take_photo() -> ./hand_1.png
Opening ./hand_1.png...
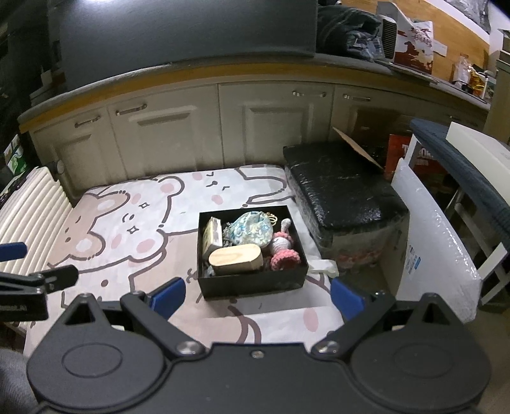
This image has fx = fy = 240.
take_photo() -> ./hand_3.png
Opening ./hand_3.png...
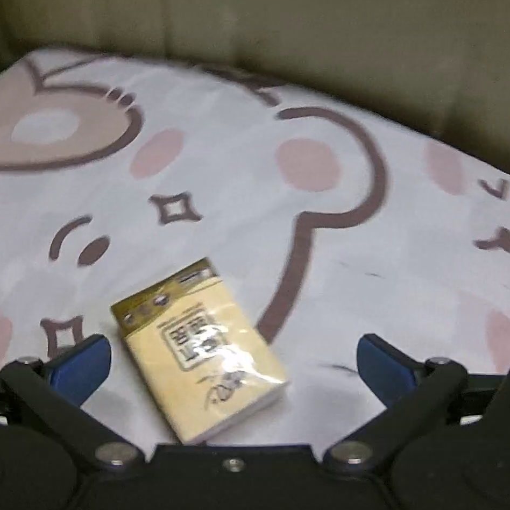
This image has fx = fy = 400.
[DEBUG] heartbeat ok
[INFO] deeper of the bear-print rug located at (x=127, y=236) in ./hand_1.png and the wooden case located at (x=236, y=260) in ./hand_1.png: the bear-print rug
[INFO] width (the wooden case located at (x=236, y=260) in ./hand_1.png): 4.9 cm
